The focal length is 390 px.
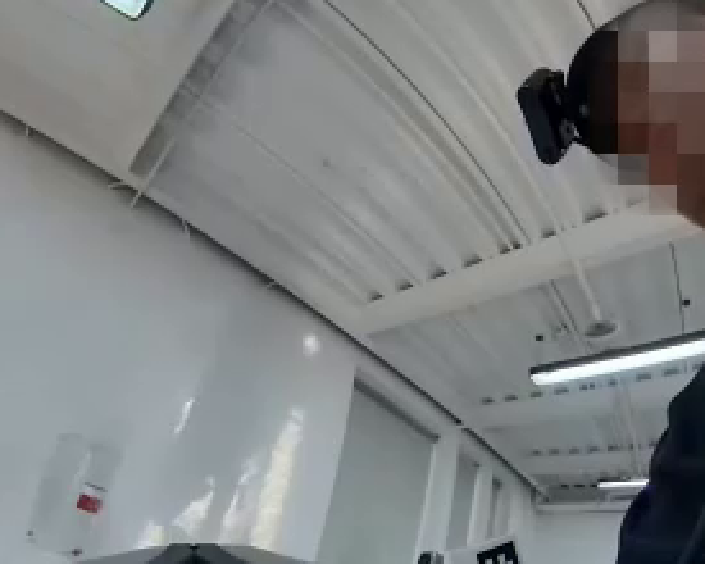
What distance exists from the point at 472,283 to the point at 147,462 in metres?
2.15

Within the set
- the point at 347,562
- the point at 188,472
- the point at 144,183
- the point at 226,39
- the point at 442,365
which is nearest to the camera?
the point at 226,39

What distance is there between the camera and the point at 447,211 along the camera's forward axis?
89.73 inches

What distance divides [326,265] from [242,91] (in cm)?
130.2

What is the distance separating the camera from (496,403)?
4083mm

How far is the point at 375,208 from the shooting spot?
2.33 m

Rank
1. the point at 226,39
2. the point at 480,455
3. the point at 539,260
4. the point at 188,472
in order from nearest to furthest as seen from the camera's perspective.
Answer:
the point at 226,39 → the point at 188,472 → the point at 539,260 → the point at 480,455

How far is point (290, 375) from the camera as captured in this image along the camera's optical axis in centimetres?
256.7

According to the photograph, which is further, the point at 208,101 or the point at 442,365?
the point at 442,365

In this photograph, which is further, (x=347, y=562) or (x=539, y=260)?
(x=347, y=562)

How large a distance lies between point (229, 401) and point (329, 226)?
122.9cm

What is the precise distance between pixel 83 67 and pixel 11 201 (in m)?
0.81

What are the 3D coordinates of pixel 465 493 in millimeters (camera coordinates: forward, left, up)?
(4252, -1433, -2309)

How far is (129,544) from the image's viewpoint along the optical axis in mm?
1369

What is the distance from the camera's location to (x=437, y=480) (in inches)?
151.47

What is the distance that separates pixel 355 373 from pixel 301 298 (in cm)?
77.1

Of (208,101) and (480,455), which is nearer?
(208,101)

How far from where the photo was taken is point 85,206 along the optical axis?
183.6cm

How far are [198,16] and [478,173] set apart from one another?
144.2cm

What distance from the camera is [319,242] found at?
257.8 cm

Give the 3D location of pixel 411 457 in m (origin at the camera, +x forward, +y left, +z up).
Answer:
(3.676, -0.650, -1.649)

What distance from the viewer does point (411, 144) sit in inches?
77.93

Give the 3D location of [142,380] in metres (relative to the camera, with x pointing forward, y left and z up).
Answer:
(1.744, 1.061, -0.498)
